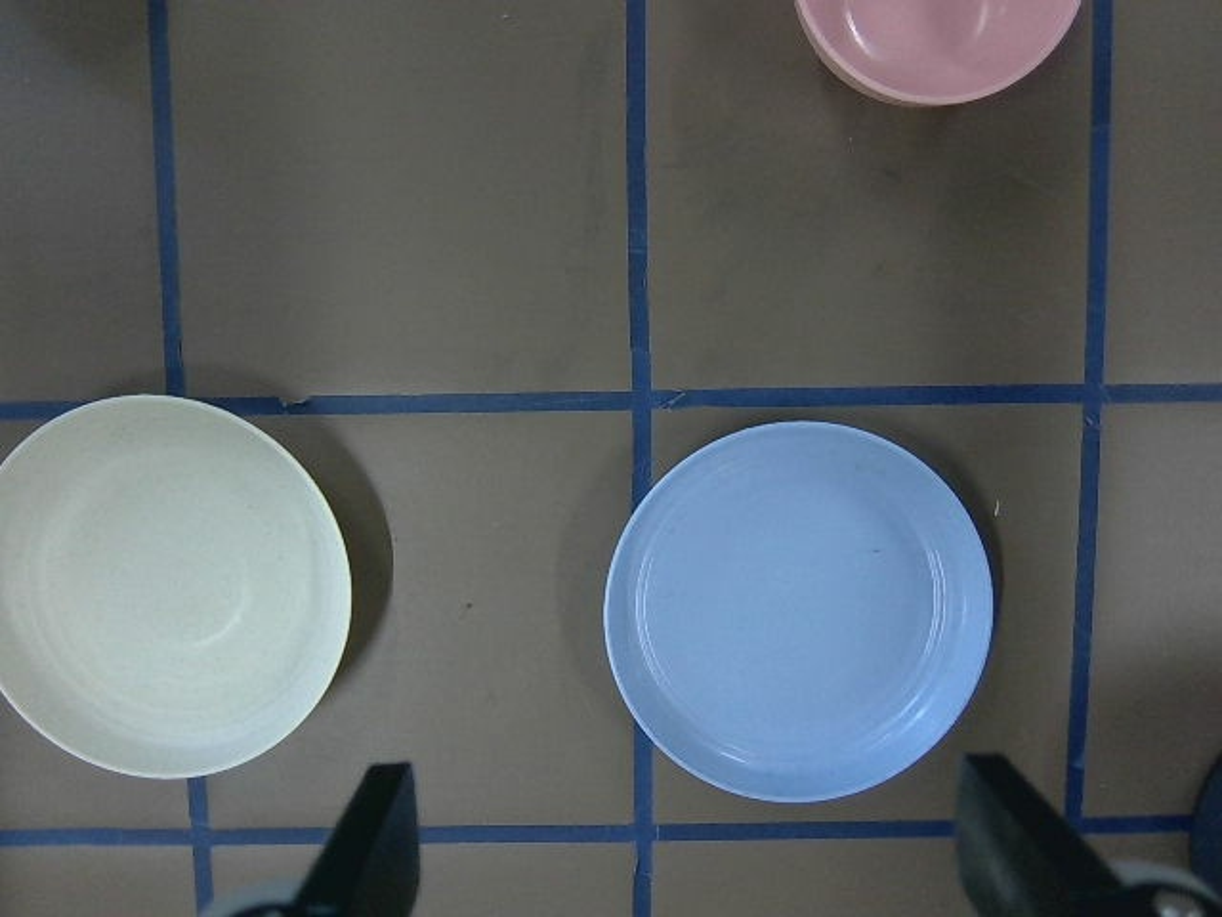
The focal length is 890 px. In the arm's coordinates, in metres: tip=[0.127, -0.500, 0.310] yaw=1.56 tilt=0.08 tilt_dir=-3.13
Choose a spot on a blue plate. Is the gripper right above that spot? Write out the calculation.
Blue plate: at (799, 610)
Where the gripper would land: (641, 549)
Offset right in the image ≈ 0.084 m
Offset up in the image ≈ -0.036 m
Image right, in the arm's axes = (cos(yaw), sin(yaw)) = (cos(1.56), sin(1.56)) = (0.011, 1.000)
Image up, in the arm's axes = (-sin(yaw), cos(yaw)) = (-1.000, 0.011)
Move = offset right × image right + offset up × image up = 0.084 × (0.011, 1.000) + (-0.036) × (-1.000, 0.011) = (0.037, 0.084) m
New position = tip + move = (0.127, -0.500) + (0.037, 0.084) = (0.164, -0.416) m
Length of the move = √(0.037² + 0.084²) = 0.092 m
Lined up (within 0.02 m)? 0.092 ≥ 0.02, so no
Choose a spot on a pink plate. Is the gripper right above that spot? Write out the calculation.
Pink plate: at (909, 52)
Where the gripper would land: (641, 549)
Offset right in the image ≈ 0.138 m
Offset up in the image ≈ 0.250 m
Image right, in the arm's axes = (cos(yaw), sin(yaw)) = (cos(1.56), sin(1.56)) = (0.011, 1.000)
Image up, in the arm's axes = (-sin(yaw), cos(yaw)) = (-1.000, 0.011)
Move = offset right × image right + offset up × image up = 0.138 × (0.011, 1.000) + 0.250 × (-1.000, 0.011) = (-0.248, 0.141) m
New position = tip + move = (0.127, -0.500) + (-0.248, 0.141) = (-0.121, -0.359) m
Length of the move = √((-0.248)² + 0.141²) = 0.285 m
Lined up (within 0.02 m)? 0.285 ≥ 0.02, so no
